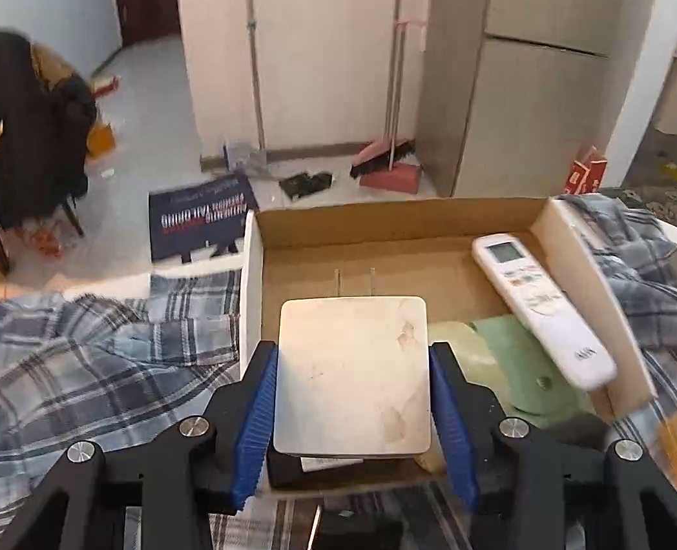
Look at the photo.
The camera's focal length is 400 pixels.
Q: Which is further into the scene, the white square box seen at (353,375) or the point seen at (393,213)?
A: point seen at (393,213)
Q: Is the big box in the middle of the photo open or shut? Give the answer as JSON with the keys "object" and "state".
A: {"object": "box", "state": "open"}
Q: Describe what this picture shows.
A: A gripper with blue pads holds a pale square object over a box on plaid fabric, with a broom and dustpan on the floor behind.
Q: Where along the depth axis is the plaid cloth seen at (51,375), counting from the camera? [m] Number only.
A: 0.199
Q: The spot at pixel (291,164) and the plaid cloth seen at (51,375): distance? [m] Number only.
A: 1.549
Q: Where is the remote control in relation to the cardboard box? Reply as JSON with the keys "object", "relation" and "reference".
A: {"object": "remote control", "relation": "in", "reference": "cardboard box"}
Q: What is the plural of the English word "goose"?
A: The plural of "goose" is "geese".
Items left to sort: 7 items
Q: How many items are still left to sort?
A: There are 7 items left to sort.
